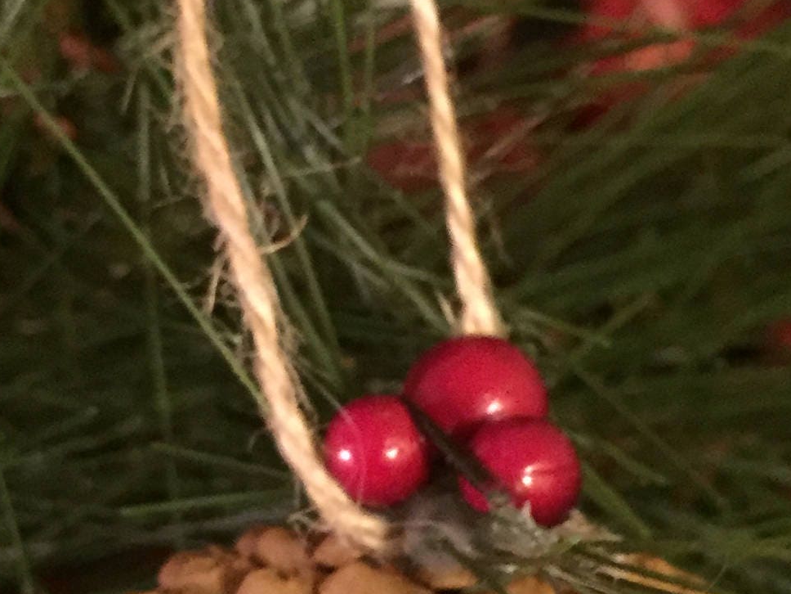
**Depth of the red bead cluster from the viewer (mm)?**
204 mm

